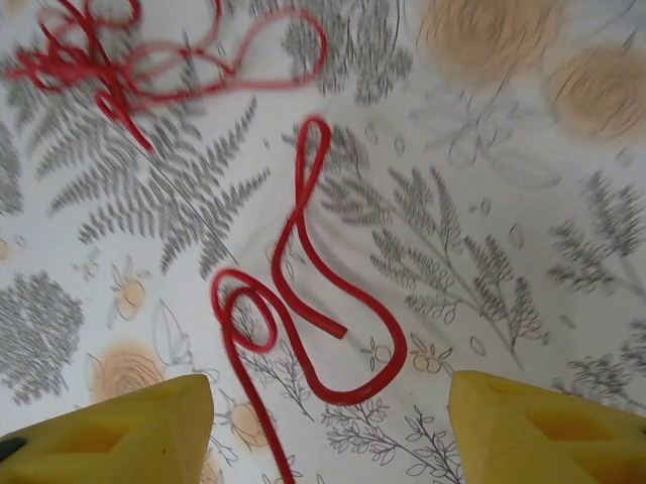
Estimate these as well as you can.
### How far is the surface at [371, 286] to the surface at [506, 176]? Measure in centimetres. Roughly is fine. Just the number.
6

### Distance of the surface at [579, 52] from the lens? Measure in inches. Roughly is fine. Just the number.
5

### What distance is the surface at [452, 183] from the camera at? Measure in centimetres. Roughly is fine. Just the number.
13

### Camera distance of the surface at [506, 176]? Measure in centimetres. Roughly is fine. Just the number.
12

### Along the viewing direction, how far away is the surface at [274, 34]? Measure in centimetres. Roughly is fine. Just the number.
15

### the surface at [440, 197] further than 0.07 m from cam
yes

